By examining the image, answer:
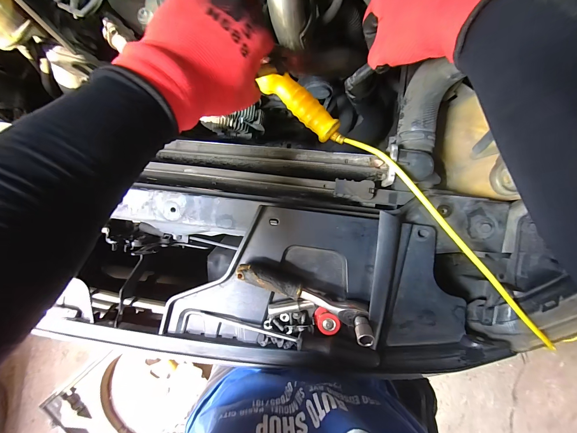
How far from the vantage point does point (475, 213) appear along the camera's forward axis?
0.34 metres

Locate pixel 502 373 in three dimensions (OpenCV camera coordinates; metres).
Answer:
(1.007, 0.739, 1.234)

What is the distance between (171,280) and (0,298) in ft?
2.64

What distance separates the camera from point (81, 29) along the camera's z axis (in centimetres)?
53.5

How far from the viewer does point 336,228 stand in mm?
344

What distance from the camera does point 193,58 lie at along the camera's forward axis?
7.82 inches

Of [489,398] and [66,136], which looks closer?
[66,136]

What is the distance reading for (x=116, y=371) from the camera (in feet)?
4.32

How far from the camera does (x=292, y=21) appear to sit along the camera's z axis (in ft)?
1.18

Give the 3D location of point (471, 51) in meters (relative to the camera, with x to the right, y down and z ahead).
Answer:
(0.136, -0.123, 0.194)

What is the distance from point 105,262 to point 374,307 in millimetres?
862

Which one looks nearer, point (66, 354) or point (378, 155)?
point (378, 155)

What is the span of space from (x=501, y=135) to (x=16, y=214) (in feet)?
1.02

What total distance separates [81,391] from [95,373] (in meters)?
0.09

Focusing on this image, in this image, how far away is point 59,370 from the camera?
1.31 m

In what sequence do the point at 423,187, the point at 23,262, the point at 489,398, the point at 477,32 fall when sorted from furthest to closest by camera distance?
the point at 489,398 → the point at 423,187 → the point at 477,32 → the point at 23,262

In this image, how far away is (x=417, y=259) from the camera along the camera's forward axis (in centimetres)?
33.9

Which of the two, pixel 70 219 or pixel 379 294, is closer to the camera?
pixel 70 219

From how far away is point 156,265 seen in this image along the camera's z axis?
32.95 inches

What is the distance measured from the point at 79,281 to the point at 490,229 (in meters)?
0.58

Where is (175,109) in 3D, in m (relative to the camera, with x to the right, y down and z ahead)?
(-0.083, -0.079, 0.193)

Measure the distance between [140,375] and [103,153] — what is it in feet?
5.01

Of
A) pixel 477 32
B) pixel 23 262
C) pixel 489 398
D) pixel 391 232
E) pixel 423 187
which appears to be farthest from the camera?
pixel 489 398
